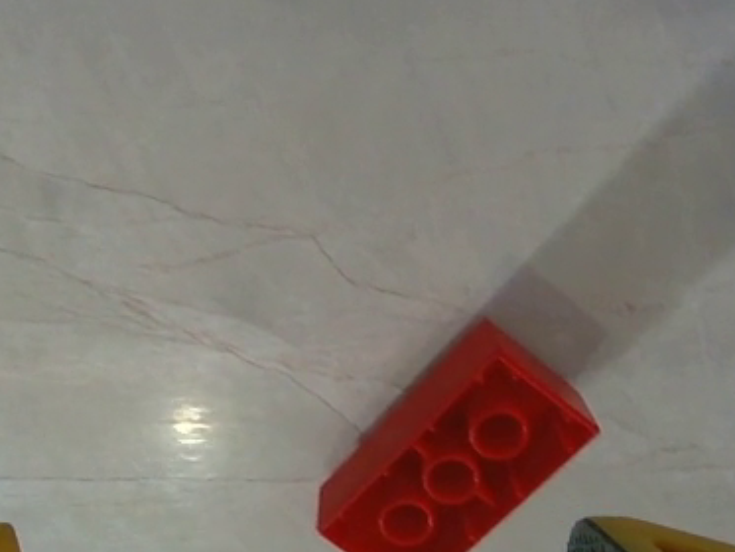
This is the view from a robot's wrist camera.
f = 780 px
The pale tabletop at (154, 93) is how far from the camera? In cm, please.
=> About 17.5 centimeters.
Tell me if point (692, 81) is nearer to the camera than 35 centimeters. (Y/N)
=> Y.
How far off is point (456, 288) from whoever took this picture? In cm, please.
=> Somewhere near 19.3 centimeters.
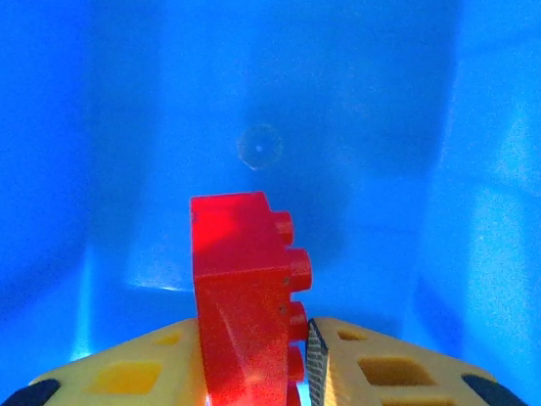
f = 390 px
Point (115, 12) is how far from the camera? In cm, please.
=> About 12.8 centimeters.
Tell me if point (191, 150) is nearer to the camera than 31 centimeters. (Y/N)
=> Y.
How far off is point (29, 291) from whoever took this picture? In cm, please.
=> Somewhere near 11.7 centimeters.
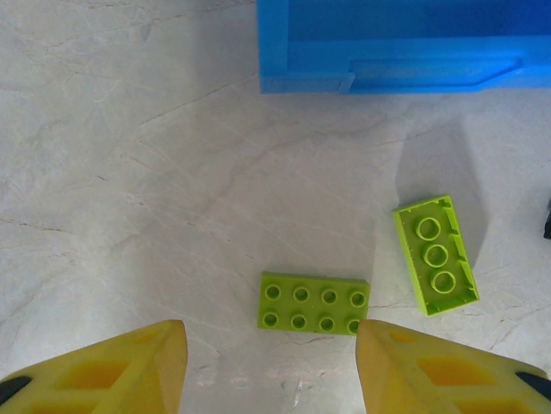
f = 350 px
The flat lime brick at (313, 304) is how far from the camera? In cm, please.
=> About 20.1 centimeters.
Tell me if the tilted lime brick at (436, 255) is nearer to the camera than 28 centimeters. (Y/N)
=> Y.
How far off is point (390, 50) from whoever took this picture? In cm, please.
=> Somewhere near 15.0 centimeters.
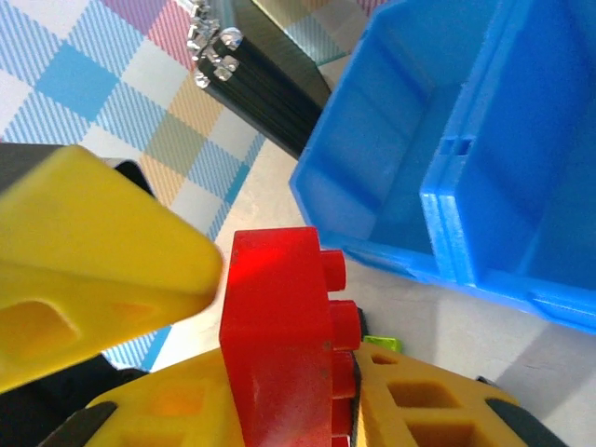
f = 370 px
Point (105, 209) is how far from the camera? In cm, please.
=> About 6.4 centimeters.
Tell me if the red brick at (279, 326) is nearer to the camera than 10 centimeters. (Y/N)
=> Y.
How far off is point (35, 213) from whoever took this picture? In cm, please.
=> Somewhere near 5.6 centimeters.
